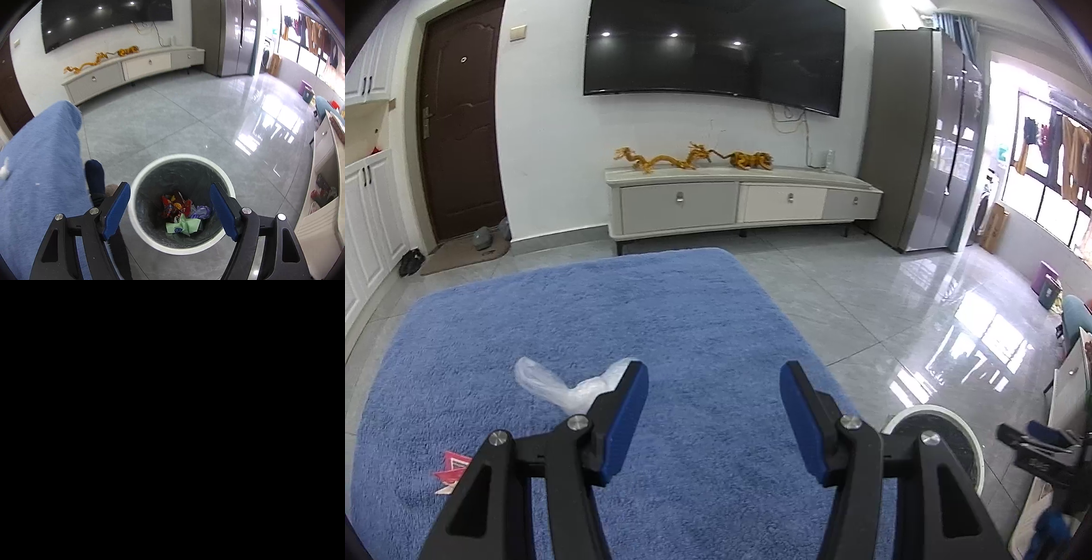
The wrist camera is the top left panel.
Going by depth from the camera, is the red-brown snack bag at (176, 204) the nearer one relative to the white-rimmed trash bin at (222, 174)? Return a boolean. False
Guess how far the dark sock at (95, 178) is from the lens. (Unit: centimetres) 42.5 centimetres.
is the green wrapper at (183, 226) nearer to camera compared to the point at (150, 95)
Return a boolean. True
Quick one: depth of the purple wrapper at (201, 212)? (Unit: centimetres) 36.6 centimetres.
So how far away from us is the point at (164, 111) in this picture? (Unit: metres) 1.044 metres.
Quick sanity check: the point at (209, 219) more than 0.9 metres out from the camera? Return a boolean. False
